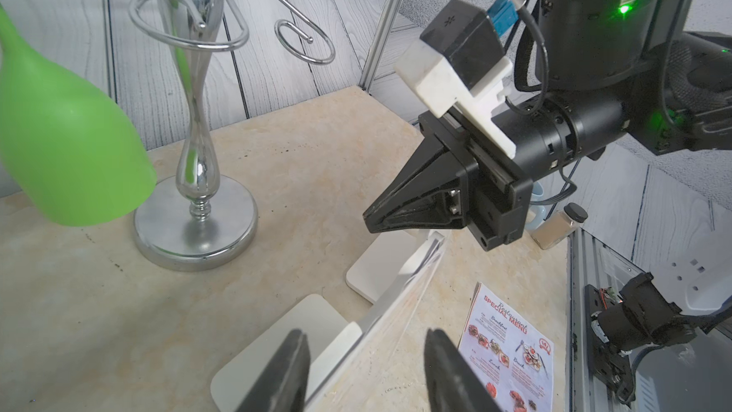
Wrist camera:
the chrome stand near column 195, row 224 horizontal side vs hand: Left.
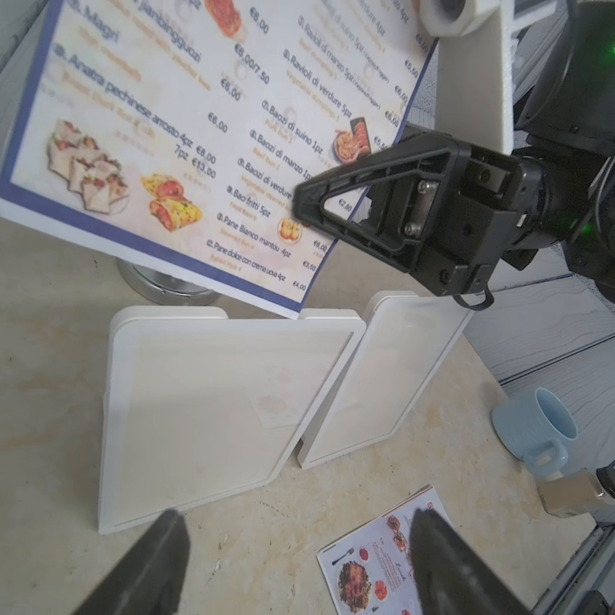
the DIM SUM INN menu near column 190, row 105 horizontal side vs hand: Left.
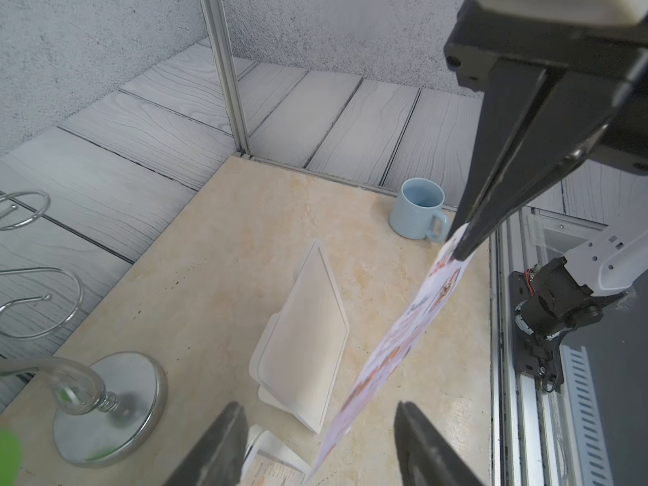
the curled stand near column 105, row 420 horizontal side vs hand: Left.
